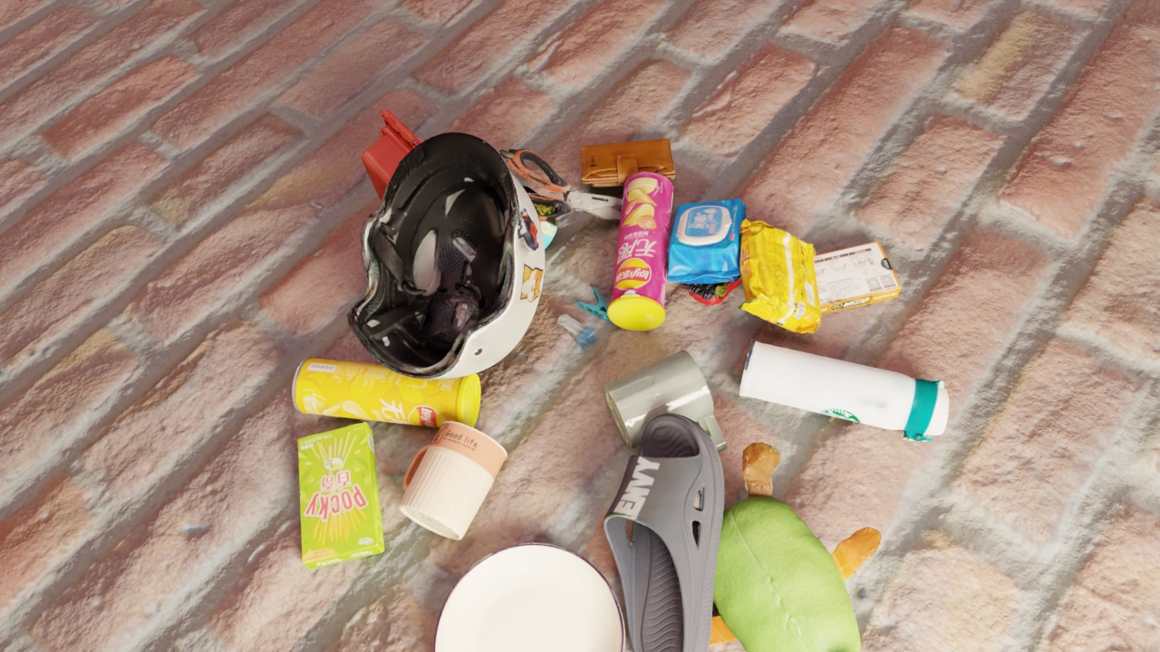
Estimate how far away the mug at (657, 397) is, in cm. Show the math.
Edges: (676, 352), (722, 450)
Actual size across the view ≈ 12.3 cm
Size in pixels = √((722 - 676)² + (450 - 352)²) = 108 px
Focal length ≈ 830 px
Distance = focal length · actual size / size in pixels = 830 · 12.3 / 108 = 94.5 cm
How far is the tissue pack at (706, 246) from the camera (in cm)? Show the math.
Edges: (708, 201), (708, 284)
Actual size across the view ≈ 10.6 cm
Size in pixels = 284 - 201 = 83 px
Distance = focal length · actual size / size in pixels = 830 · 10.6 / 83 = 106.0 cm
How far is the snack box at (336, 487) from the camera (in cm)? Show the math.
Edges: (332, 430), (344, 562)
Actual size across the view ≈ 15.1 cm
Size in pixels = √((344 - 332)² + (562 - 430)²) = 133 px
Distance = focal length · actual size / size in pixels = 830 · 15.1 / 133 = 94.2 cm
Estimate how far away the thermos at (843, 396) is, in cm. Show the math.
Edges: (742, 371), (948, 417)
Actual size across the view ≈ 24.0 cm
Size in pixels = √((948 - 742)² + (417 - 371)²) = 211 px
Distance = focal length · actual size / size in pixels = 830 · 24.0 / 211 = 94.4 cm
